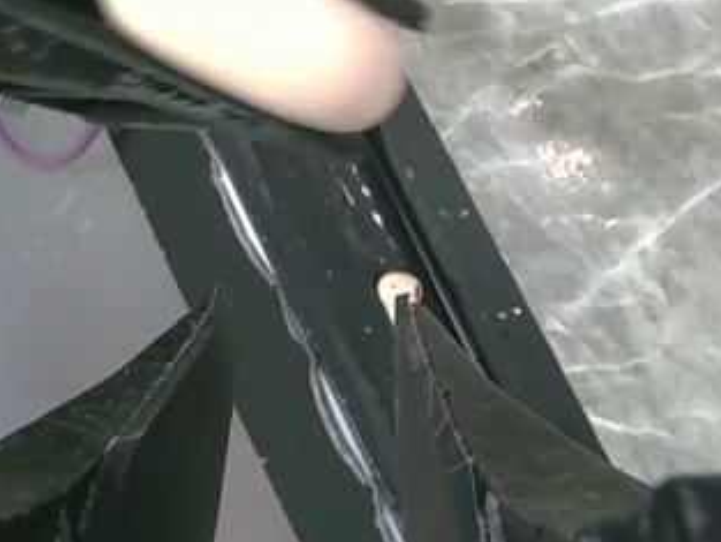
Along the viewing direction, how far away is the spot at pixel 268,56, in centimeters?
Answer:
14.3 cm
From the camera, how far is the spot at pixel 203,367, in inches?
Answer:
4.8 in
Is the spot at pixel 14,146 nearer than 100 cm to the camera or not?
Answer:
yes
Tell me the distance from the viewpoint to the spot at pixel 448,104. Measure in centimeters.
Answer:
38.4 cm
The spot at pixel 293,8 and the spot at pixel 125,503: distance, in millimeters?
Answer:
88 mm
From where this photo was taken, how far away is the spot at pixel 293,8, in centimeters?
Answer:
14.2 cm
